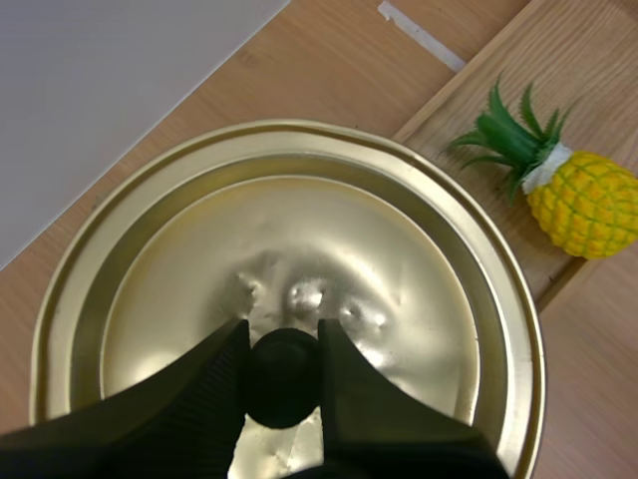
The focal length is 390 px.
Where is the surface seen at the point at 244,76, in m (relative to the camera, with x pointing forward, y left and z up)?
(0.313, 0.064, 0.127)

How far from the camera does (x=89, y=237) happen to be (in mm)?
137

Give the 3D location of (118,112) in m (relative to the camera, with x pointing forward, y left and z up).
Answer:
(0.312, 0.166, 0.098)

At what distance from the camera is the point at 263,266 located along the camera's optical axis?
0.14 metres

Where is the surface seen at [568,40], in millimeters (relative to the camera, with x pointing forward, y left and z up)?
(300, -190, 151)

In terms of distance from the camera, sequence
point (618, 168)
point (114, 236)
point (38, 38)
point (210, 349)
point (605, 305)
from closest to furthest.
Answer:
point (210, 349) < point (114, 236) < point (618, 168) < point (605, 305) < point (38, 38)

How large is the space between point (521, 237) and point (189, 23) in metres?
0.31

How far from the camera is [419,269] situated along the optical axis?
14.4cm

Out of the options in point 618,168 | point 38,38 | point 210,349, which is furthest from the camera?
point 38,38

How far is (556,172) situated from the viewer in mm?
234

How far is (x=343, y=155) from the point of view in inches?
5.45

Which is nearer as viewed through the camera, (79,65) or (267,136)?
(267,136)

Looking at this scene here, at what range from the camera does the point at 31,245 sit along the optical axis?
29.4cm

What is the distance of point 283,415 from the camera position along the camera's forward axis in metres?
0.11

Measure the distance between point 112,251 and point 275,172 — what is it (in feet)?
0.21

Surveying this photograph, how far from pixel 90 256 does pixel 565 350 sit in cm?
29.4

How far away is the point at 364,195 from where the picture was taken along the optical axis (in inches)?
5.71

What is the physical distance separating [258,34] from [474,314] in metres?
0.28

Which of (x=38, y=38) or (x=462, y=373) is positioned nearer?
(x=462, y=373)

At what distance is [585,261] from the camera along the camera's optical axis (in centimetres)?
25.5

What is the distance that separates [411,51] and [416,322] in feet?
0.82

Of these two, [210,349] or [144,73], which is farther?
[144,73]

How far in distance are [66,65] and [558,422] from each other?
46.5cm
